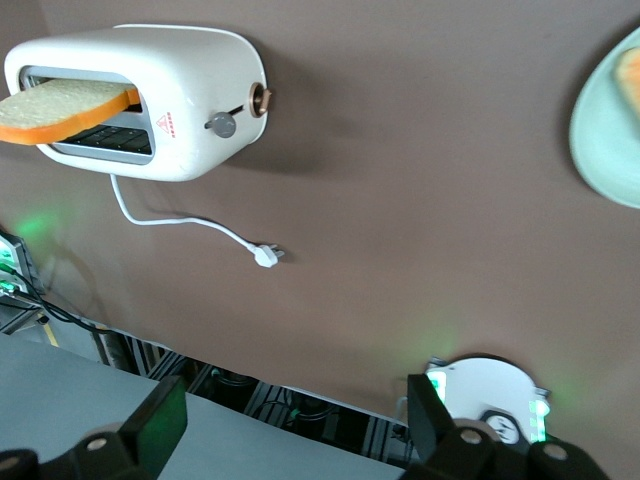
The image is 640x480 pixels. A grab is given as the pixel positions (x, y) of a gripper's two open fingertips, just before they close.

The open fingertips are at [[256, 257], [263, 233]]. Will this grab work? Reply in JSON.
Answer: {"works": true}

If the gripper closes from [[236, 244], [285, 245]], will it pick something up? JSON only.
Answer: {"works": false, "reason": "slips"}

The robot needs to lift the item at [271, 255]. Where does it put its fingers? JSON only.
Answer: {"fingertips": [[245, 233], [287, 263]]}

